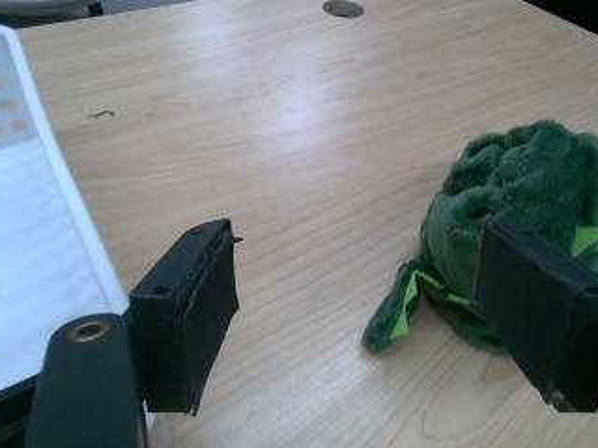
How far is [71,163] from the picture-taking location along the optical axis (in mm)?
277

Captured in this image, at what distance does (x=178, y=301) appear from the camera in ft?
0.233

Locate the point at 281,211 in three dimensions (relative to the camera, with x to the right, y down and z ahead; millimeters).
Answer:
(-11, -8, 258)

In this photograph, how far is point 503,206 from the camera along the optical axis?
15.7 cm

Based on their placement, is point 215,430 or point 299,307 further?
point 299,307

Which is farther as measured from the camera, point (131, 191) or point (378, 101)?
point (378, 101)

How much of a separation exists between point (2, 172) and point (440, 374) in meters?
0.287

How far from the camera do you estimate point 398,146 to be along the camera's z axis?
0.307 m

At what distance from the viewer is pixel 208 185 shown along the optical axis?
0.270 meters

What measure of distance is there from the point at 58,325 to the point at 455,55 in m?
0.414

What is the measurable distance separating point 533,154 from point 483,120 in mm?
191

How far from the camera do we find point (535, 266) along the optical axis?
0.077 metres

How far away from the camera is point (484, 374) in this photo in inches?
7.66

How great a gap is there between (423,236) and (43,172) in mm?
239

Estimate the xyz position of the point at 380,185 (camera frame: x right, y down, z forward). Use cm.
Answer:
(5.6, -2.6, 27.9)

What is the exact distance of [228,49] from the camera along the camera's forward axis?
389 mm

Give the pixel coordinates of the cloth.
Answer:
[524, 219]

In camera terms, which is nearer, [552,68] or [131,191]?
[131,191]
